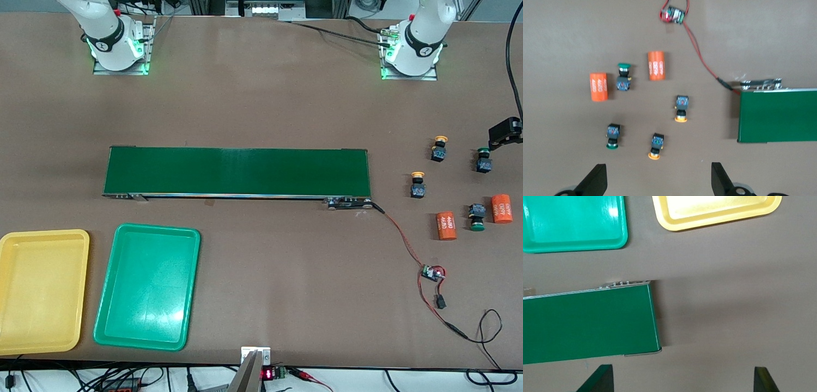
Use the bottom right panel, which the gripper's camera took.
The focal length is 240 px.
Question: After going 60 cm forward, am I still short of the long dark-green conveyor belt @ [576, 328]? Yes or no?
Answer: no

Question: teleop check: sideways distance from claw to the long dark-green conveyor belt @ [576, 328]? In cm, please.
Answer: left 25.5 cm

